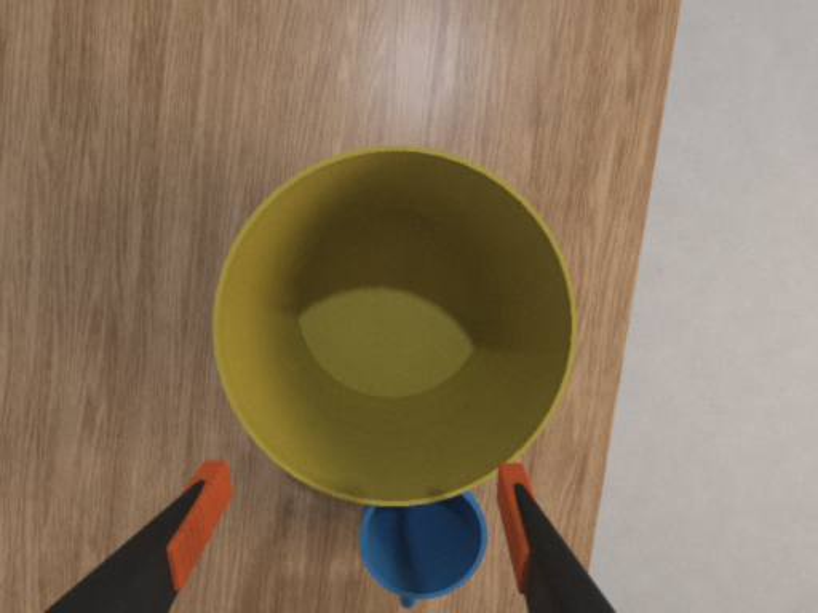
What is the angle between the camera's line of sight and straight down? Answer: 6°.
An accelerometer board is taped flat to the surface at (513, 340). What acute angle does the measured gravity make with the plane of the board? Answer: 4°.
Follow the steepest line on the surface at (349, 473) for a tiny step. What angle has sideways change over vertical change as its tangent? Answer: 1°.
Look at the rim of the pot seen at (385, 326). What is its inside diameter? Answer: 164mm.
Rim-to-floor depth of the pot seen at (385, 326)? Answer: 144mm.
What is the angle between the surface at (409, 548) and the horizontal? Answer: 86°.
